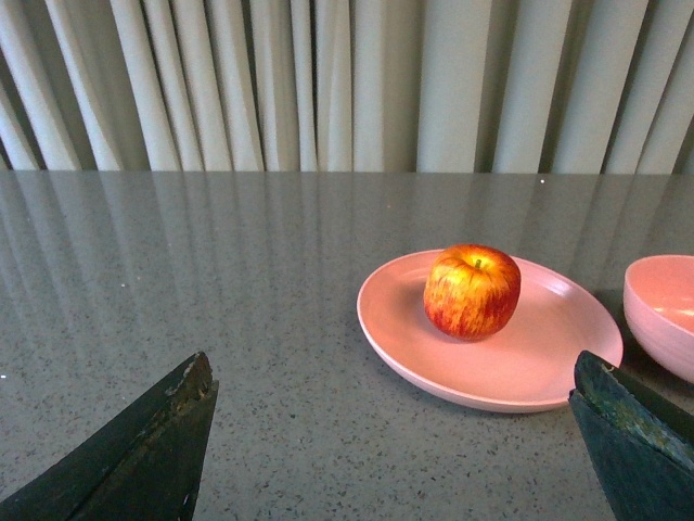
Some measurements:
Ignore everything else; how wide is the apple? (in cm) 6.7 cm.
Not the pixel distance, the real one: how far is the plate seen at 518,369 from the apple seen at 473,281? (in cm) 7.4 cm.
checking depth order, the bowl or the apple nearer the camera? The apple.
